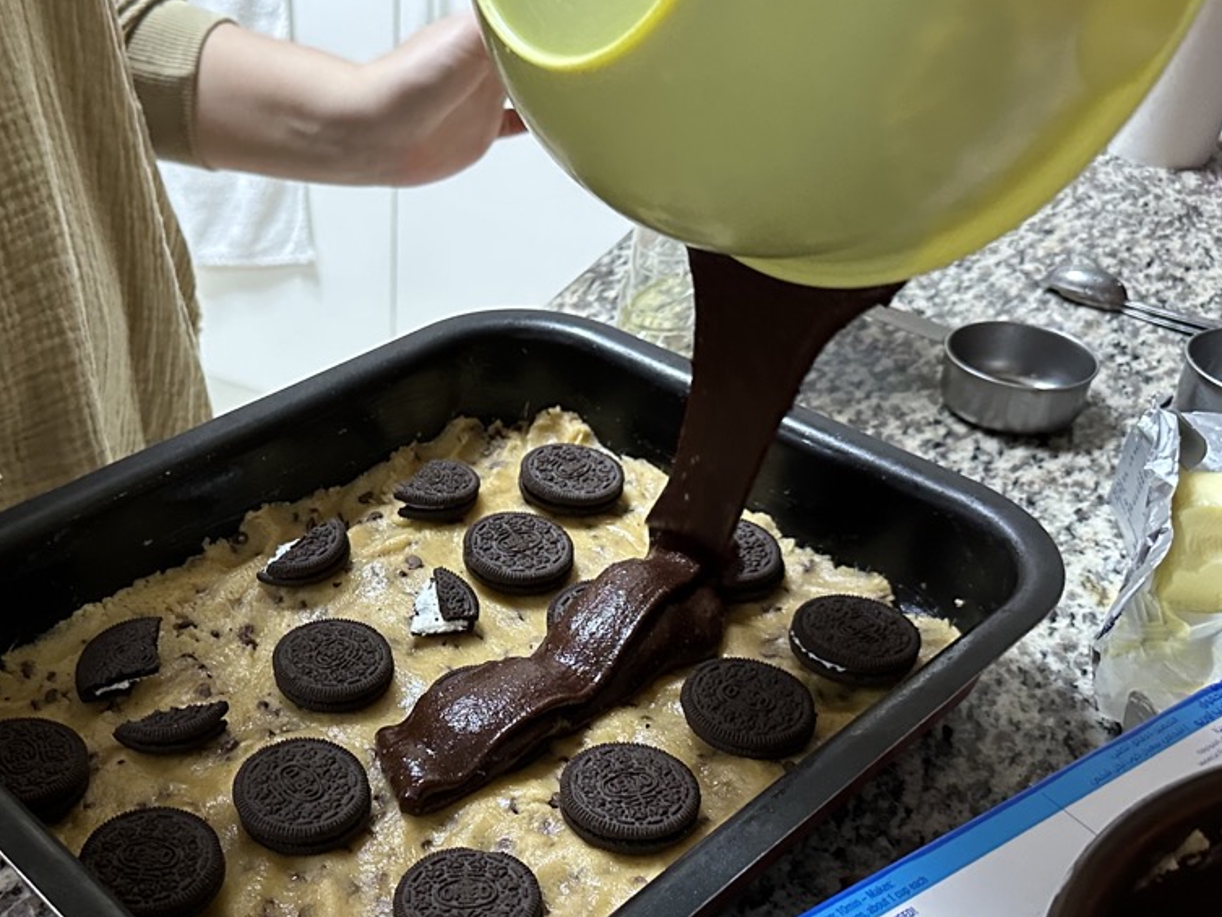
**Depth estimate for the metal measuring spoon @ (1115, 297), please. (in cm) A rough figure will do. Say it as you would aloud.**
eighty-three centimetres

